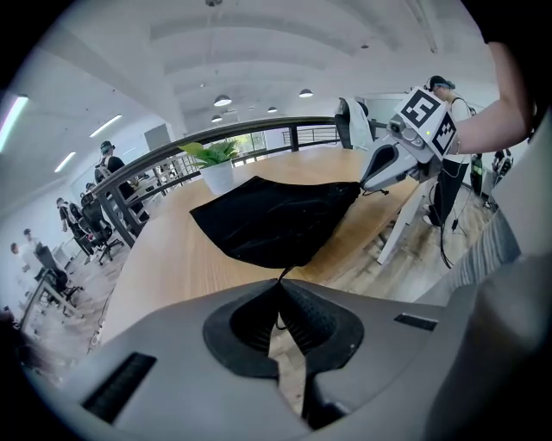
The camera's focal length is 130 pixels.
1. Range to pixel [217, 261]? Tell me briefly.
It's about 7.2 inches away.
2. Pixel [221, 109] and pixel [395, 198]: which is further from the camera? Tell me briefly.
Looks like pixel [221, 109].
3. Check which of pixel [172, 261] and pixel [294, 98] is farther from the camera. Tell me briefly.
Pixel [294, 98] lies farther out.
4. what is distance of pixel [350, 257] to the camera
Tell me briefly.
It's about 6.6 inches away.
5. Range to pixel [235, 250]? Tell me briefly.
I'd say 7.4 inches.
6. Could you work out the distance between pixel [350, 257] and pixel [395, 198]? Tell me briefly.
Somewhere around 8.5 inches.
